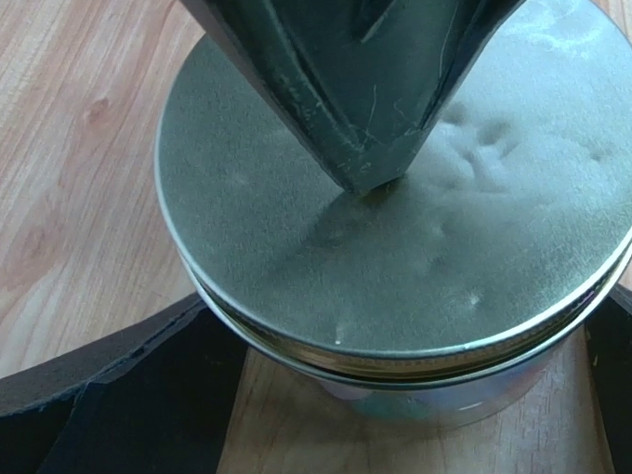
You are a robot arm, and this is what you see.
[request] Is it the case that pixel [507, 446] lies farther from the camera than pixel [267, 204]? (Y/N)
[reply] Y
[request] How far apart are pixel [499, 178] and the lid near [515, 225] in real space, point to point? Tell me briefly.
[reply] The 3D distance between pixel [499, 178] and the lid near [515, 225] comes to 0.008 m.
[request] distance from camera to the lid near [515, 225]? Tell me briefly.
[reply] From the lens, the lid near [515, 225] is about 0.085 m away.
